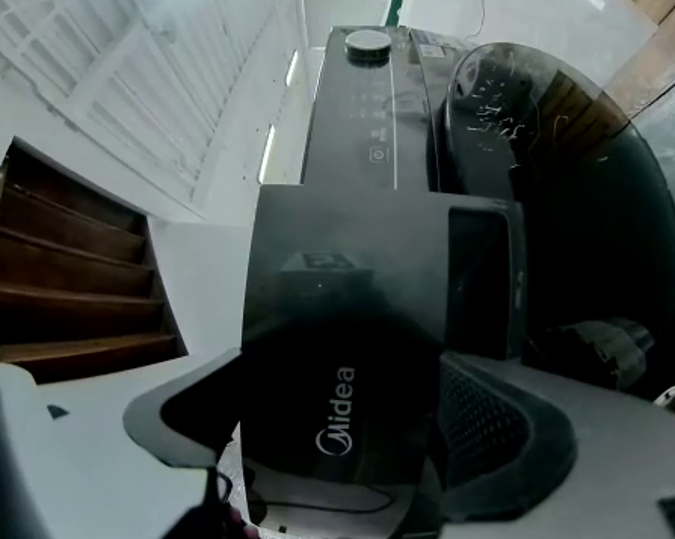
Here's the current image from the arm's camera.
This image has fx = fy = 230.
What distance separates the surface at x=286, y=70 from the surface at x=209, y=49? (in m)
2.95 m

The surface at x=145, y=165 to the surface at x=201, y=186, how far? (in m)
0.81 m

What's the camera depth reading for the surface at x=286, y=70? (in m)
3.99 m

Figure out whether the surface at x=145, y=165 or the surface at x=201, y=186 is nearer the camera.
the surface at x=145, y=165

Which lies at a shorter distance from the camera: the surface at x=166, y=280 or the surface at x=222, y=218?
the surface at x=166, y=280

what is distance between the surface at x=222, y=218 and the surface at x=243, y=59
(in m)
2.54 m

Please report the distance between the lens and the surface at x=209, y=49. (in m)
1.77 m

